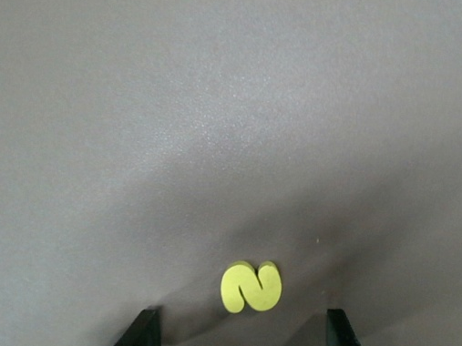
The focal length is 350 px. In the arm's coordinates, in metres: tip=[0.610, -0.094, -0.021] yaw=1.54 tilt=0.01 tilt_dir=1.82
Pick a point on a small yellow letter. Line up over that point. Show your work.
Small yellow letter: at (241, 285)
Spot straight below the gripper: (243, 322)
Offset right in the image: about 0.000 m
Offset up in the image: about 0.023 m
Image right, in the arm's axes = (cos(yaw), sin(yaw)) = (cos(1.54), sin(1.54)) = (0.031, 1.000)
Image up, in the arm's axes = (-sin(yaw), cos(yaw)) = (-1.000, 0.031)
Move = offset right * image right + offset up * image up = 0.000 * (0.031, 1.000) + 0.023 * (-1.000, 0.031) = (-0.023, 0.001) m
New position = tip + move = (0.610, -0.094) + (-0.023, 0.001) = (0.587, -0.093) m
Length of the move = sqrt((-0.023)^2 + 0.001^2) = 0.023 m
Lined up already (within 0.02 m)? 0.023 >= 0.02, so no
